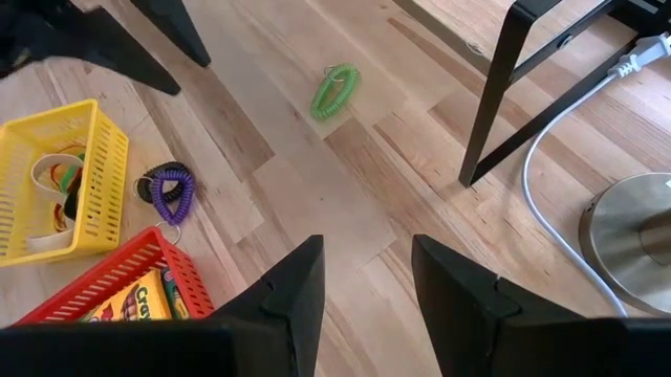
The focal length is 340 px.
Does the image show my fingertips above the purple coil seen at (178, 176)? No
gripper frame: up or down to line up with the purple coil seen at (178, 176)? Down
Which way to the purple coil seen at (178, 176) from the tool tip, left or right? left
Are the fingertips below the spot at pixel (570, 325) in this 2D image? No
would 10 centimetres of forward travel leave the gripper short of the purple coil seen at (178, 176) Yes
